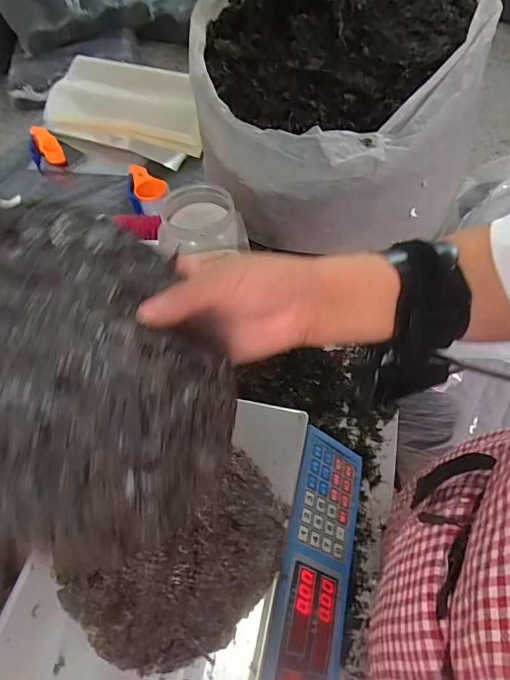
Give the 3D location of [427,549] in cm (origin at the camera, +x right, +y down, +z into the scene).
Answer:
(12.0, 14.7, 30.9)

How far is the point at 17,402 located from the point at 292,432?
0.32 meters

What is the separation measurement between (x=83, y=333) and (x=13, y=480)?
8.2 centimetres

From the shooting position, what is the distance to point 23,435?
18.6 cm

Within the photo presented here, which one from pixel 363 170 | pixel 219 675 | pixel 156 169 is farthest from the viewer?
pixel 156 169

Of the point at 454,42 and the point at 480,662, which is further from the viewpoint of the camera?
the point at 454,42

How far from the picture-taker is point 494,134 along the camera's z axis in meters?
2.12

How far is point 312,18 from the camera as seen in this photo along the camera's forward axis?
742 millimetres

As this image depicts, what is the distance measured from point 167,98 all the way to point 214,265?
43.08 inches

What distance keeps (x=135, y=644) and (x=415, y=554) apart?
0.750ft

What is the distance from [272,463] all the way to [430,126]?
547 millimetres

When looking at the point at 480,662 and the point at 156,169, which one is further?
the point at 156,169

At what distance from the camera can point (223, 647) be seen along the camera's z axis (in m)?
0.35

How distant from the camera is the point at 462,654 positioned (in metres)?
0.21

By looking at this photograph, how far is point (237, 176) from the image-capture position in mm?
722

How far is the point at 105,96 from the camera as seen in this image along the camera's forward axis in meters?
1.27

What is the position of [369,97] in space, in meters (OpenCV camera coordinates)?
(0.187, -0.396, 0.731)

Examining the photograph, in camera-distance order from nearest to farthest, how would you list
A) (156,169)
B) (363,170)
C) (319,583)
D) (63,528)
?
1. (63,528)
2. (319,583)
3. (363,170)
4. (156,169)

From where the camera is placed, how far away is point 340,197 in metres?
0.70

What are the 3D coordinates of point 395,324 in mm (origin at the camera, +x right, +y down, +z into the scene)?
(94, -10, 298)

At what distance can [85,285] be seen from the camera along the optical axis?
24.1cm

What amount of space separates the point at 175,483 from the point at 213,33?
0.87m

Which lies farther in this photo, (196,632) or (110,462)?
(196,632)
